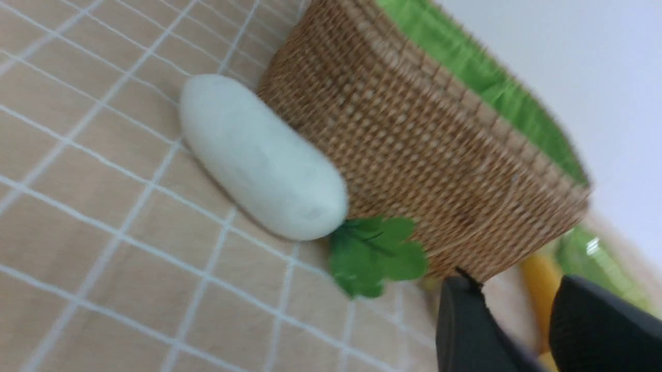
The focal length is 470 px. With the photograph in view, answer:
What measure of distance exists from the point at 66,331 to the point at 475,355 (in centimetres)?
16.6

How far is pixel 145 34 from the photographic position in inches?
13.37

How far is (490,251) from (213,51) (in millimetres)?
272

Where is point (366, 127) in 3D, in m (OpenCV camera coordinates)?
(0.020, -0.039, 0.286)

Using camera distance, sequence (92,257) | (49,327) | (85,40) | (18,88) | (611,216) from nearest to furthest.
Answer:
(49,327), (92,257), (18,88), (85,40), (611,216)

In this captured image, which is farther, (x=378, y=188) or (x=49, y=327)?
(x=378, y=188)

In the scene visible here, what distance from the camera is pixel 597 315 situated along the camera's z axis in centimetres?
10.0

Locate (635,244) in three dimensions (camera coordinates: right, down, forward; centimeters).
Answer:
(62.4, 11.0, 97.0)

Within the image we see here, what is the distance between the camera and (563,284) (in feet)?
0.375

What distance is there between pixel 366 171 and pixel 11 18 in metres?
0.225

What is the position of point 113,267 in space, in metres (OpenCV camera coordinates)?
(-0.099, 0.034, 0.211)

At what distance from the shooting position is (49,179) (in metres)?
0.216

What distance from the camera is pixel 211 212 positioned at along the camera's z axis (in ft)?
0.893

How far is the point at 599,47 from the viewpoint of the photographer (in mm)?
735

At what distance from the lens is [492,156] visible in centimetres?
30.2

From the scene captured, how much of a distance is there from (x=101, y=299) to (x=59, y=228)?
0.037m

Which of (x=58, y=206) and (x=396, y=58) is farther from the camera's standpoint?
(x=396, y=58)

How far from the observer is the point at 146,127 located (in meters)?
0.279

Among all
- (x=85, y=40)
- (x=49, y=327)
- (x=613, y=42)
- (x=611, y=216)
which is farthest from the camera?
(x=611, y=216)

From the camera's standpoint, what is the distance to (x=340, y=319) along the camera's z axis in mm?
298

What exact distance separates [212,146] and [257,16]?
279 millimetres

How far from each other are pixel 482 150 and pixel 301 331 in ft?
0.521

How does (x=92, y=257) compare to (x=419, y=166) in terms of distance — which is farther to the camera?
(x=419, y=166)
